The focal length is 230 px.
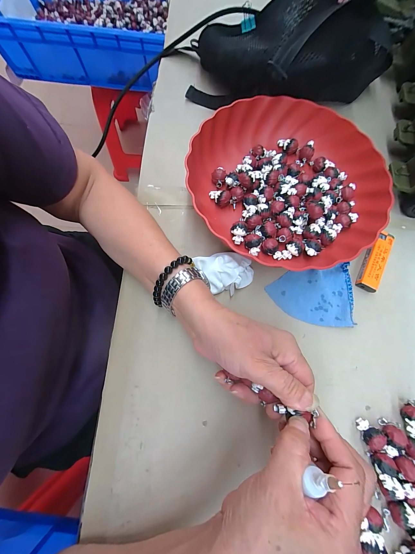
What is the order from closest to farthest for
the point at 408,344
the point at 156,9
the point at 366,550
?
the point at 366,550 → the point at 408,344 → the point at 156,9

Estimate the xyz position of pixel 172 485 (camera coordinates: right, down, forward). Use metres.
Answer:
(-0.034, 0.206, 0.225)

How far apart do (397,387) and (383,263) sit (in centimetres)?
14.6

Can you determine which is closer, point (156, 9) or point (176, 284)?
point (176, 284)

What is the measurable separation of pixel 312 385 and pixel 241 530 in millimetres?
113

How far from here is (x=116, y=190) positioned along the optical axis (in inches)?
10.67

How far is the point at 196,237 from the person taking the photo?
0.995ft

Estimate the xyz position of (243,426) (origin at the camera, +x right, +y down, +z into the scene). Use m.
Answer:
(0.038, 0.160, 0.244)

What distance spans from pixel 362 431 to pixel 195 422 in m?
0.18

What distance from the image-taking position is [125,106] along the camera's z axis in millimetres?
1067

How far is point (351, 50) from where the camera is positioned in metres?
0.31

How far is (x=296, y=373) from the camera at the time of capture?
19.8cm

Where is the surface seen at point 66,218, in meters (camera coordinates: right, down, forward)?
(-0.178, -0.074, 0.287)

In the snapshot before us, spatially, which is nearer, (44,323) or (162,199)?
(44,323)

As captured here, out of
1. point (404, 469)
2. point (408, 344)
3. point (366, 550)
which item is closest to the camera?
point (366, 550)

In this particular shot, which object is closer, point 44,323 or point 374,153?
point 44,323

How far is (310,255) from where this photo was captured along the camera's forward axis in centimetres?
27.2

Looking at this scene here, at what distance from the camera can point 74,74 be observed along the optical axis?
659mm

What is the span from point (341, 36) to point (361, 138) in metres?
0.13

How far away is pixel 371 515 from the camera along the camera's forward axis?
216 millimetres

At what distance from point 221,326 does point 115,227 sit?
16.0 cm

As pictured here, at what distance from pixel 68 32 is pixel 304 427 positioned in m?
0.92

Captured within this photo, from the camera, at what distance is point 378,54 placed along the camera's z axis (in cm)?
33.6
